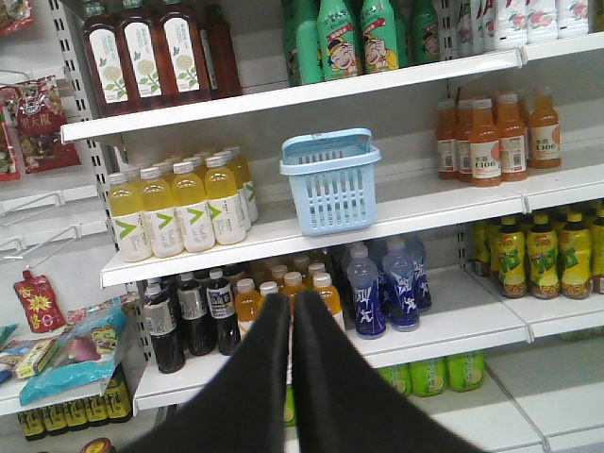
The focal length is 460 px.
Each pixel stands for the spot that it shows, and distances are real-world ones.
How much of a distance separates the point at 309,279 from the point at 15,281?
813mm

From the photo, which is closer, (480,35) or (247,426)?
(247,426)

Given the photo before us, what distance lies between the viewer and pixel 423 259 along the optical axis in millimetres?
1148

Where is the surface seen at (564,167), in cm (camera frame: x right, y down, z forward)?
(65.8, -9.7, 112.5)

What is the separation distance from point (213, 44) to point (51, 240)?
2.199 feet

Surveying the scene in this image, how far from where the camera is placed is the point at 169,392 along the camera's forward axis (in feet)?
3.364

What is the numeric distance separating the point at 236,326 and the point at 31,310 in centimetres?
60.5

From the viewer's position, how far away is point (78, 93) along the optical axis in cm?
119.2

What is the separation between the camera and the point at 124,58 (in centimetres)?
89.6

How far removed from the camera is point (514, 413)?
44.52 inches

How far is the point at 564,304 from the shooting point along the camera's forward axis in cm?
108.9

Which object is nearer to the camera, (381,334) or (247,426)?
(247,426)

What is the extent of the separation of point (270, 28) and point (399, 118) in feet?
1.359

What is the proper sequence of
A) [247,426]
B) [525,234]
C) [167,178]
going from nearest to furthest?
[247,426]
[167,178]
[525,234]

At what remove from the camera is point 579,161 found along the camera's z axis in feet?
3.779

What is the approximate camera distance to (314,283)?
3.327ft

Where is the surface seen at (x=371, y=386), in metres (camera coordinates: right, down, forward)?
(0.013, 0.030, 0.077)
